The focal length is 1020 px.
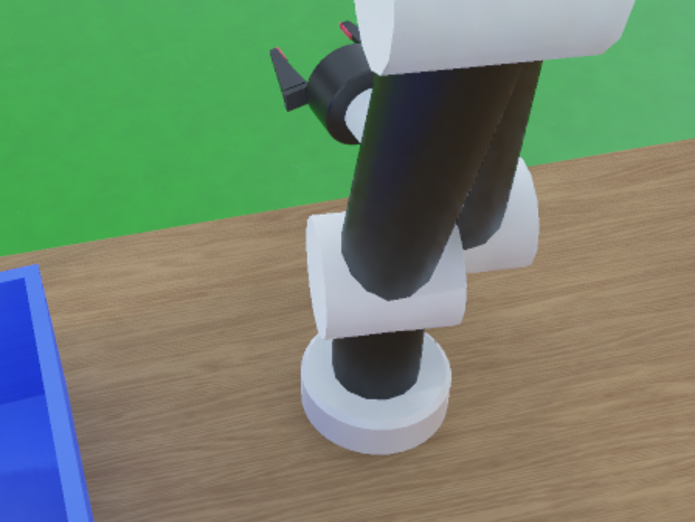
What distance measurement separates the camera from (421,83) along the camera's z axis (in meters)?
0.422

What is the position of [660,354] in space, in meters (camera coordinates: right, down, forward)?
(0.229, 0.069, 0.787)

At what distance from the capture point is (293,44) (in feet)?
8.234

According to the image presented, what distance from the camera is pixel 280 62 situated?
850mm

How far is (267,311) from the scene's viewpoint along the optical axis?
80.5 centimetres

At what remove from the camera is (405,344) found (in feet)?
2.195

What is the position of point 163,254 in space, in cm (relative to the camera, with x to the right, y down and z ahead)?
(-15.5, -0.6, 85.0)

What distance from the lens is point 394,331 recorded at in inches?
25.82

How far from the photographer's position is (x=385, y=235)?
1.797 feet

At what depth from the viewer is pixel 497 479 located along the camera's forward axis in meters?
0.701

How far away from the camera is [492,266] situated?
0.710 meters
